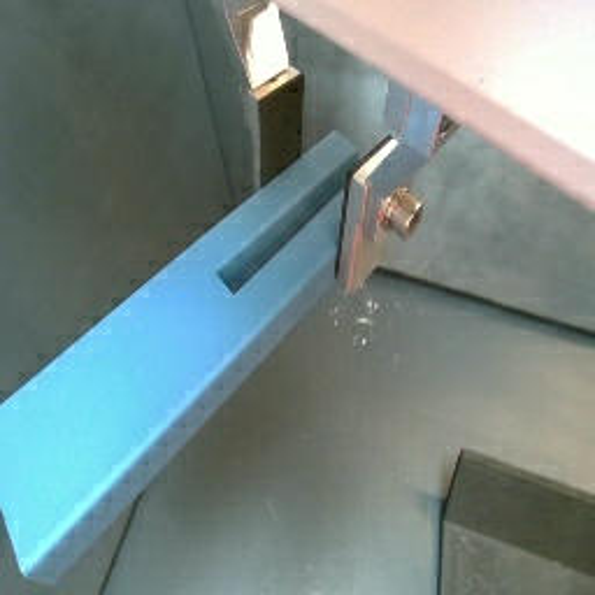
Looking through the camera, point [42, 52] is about 24 centimetres away.
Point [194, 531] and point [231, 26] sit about 23 centimetres from each other.
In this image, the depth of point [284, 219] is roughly 15 centimetres.
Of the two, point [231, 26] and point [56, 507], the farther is point [231, 26].
